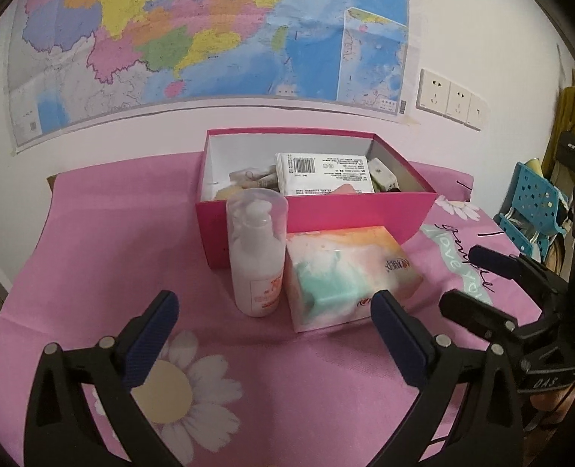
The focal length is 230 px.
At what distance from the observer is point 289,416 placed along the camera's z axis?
5.61 inches

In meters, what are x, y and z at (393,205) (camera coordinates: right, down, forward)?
(0.120, -0.031, 0.241)

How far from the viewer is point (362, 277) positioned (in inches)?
7.47

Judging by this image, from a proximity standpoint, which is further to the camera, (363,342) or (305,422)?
(363,342)

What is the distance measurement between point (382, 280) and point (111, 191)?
0.446m

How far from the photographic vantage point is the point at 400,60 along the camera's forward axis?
29.9 cm

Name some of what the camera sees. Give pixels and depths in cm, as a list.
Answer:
- wall map (208,48): 25.7 cm
- white pack (322,172): 26.7 cm
- pink floral tablecloth (245,367): 17.2 cm

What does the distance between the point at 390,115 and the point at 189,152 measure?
378mm

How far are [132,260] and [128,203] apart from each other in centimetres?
15.6

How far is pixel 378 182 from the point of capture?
0.278 metres

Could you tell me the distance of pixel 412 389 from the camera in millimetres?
157

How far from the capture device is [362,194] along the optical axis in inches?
8.64

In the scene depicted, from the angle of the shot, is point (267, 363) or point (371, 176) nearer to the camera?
point (267, 363)

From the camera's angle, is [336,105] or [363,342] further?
[336,105]

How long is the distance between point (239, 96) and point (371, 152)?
24.8 cm

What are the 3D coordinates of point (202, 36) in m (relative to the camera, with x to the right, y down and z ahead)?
(-0.125, -0.302, 0.240)

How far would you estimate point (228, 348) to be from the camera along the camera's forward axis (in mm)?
184

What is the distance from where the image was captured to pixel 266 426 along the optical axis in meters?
0.134
